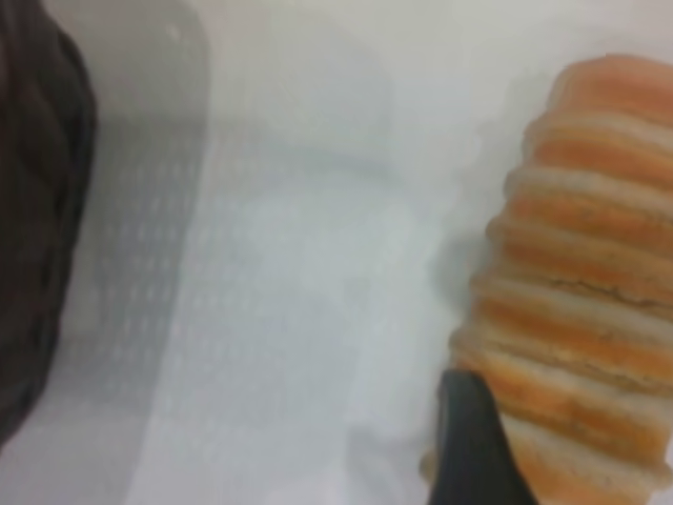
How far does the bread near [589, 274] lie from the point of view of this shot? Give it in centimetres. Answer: The z-distance from the camera to the bread near [589, 274] is 16.4cm.
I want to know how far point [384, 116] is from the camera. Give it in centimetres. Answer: Point [384, 116] lies at roughly 21.9cm from the camera.
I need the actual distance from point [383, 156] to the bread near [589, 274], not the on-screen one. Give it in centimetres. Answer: The real-world distance between point [383, 156] and the bread near [589, 274] is approximately 8.2cm.
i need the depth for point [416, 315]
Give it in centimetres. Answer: The range from the camera to point [416, 315] is 21.2cm.
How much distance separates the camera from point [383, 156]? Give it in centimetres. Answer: The estimated depth of point [383, 156] from the camera is 21.7cm.
